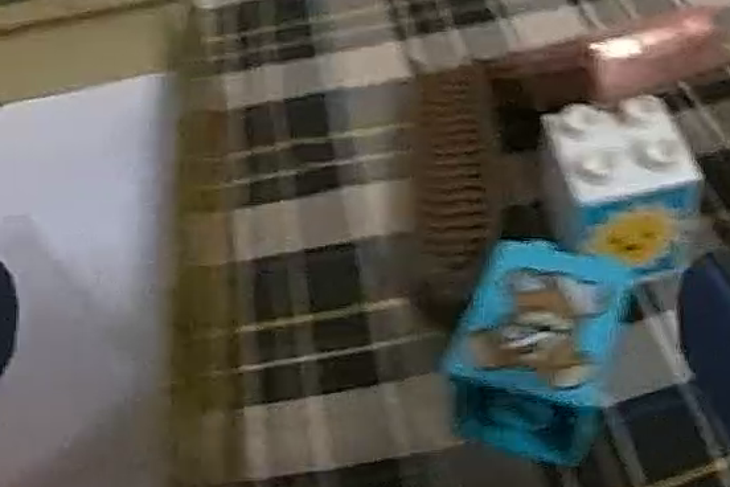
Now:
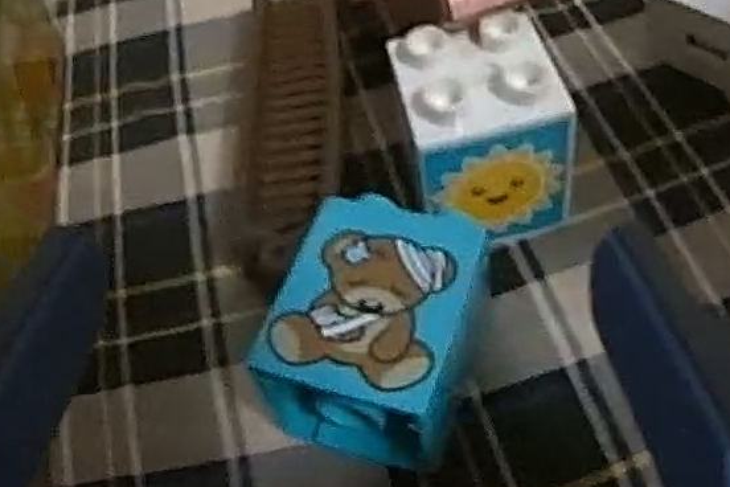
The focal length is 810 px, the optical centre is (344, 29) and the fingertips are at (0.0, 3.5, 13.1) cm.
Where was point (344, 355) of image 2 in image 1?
[525, 362]
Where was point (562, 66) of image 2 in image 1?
[685, 142]
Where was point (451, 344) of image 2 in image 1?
[604, 357]
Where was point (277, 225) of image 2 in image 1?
[448, 264]
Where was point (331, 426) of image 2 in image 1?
[496, 427]
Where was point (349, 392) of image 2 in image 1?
[530, 391]
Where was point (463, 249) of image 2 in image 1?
[614, 284]
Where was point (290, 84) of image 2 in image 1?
[449, 145]
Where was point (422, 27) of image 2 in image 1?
[576, 105]
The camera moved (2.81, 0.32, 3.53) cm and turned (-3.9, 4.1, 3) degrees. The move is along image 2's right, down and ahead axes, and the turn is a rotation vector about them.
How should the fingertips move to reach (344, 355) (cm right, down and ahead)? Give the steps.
Match in image 1: (525, 362)
Lens distortion: too large to triangulate
Depth ≈ 12.0 cm
Right of the camera ≈ 0.0 cm
Down from the camera ≈ 5.1 cm
From the fingertips = (right, down, depth) - fingertips = (0.0, 5.1, 12.0) - (0.0, 3.5, 13.1) = (0.0, 1.6, -1.1) cm
Between the fingers? maybe
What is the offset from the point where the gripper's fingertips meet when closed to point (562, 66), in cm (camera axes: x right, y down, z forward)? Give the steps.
Match in image 1: (685, 142)
Lens distortion: too large to triangulate
Depth ≈ 20.4 cm
Right of the camera = (x - centre x) × depth / focal length = (562 - 344) × 20.4 / 810 = 5.5 cm
Down from the camera = (y - centre y) × depth / focal length = (66 - 29) × 20.4 / 810 = 0.9 cm
From the fingertips = (right, down, depth) - fingertips = (5.5, 0.9, 20.4) - (0.0, 3.5, 13.1) = (5.5, -2.6, 7.3) cm
Between the fingers? no
